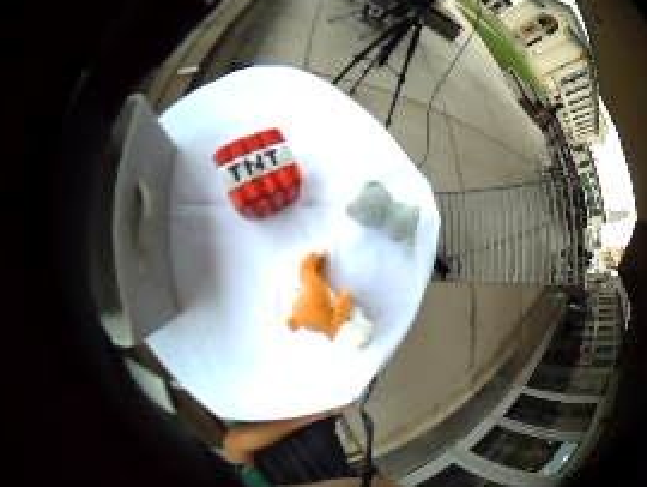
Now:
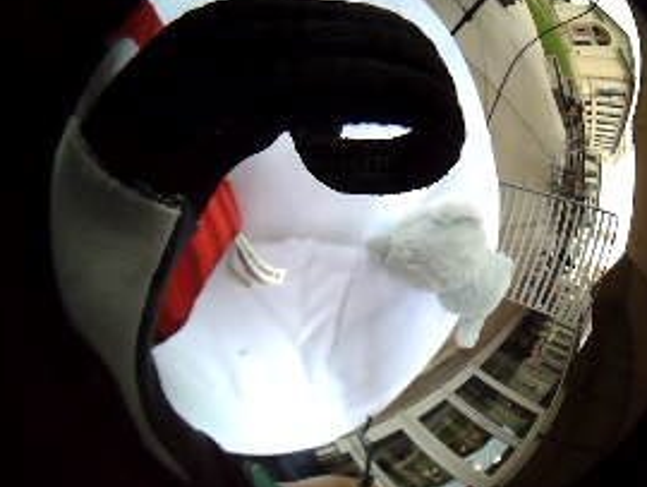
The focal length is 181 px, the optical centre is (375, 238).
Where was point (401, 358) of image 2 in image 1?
[384, 297]
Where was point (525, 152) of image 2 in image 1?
[507, 167]
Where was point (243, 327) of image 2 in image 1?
[293, 257]
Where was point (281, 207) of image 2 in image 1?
[311, 207]
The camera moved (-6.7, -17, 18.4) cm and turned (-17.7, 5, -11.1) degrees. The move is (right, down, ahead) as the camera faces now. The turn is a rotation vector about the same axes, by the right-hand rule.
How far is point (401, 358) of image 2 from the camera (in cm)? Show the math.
In image 1: (384, 297)
Lens distortion: too large to triangulate
Depth ~ 23.2 cm
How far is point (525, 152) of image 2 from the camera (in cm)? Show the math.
In image 1: (507, 167)
Lens distortion: too large to triangulate
Depth ~ 227.8 cm
